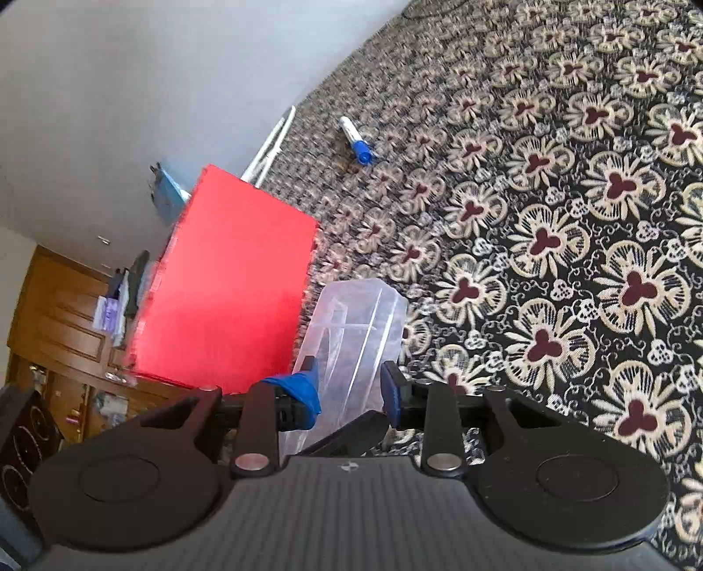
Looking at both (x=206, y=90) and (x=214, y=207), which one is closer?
(x=214, y=207)

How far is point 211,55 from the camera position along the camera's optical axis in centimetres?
53.4

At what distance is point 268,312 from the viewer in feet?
0.897

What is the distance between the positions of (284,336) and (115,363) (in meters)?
2.590

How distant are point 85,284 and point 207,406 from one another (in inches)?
110.47

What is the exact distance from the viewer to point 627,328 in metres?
0.092

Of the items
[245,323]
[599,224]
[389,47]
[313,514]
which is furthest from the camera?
[389,47]

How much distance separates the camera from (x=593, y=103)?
0.407 ft

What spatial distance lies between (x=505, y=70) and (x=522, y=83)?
27 millimetres

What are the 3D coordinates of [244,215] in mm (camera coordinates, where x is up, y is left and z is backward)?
(65, 94, -278)

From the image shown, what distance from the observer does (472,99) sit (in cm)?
20.8

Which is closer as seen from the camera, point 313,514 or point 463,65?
point 313,514

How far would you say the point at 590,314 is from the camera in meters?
0.108

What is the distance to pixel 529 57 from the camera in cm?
16.9

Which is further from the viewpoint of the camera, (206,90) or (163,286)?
(206,90)

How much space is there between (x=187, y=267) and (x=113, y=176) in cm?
112.4

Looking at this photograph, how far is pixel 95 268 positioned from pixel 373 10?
2.546 meters

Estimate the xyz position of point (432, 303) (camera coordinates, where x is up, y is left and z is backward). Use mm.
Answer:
(-9, -45, -179)

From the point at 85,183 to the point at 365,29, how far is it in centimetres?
127.2

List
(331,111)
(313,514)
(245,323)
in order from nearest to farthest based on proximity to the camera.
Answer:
(313,514), (245,323), (331,111)

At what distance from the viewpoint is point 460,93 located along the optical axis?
222 mm

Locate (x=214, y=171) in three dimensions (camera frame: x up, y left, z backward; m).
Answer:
(0.105, 0.123, -0.265)

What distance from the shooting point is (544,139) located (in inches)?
5.86
